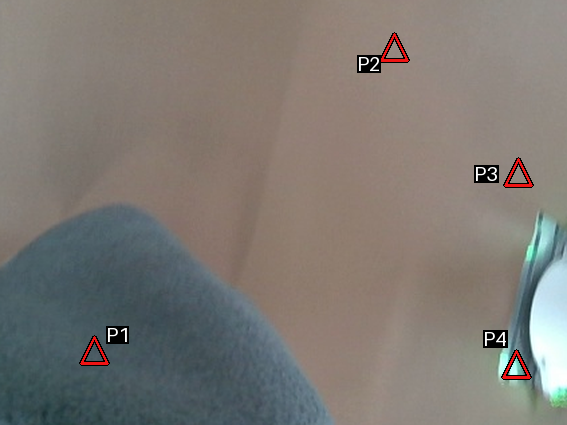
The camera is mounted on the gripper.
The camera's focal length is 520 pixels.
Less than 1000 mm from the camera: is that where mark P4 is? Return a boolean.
true

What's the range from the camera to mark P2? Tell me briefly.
Around 477 mm.

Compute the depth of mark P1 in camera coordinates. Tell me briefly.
150 mm, roughly.

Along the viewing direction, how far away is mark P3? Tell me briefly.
Roughly 569 mm from the viewpoint.

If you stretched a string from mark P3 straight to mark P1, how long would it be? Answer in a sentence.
It's about 531 mm.

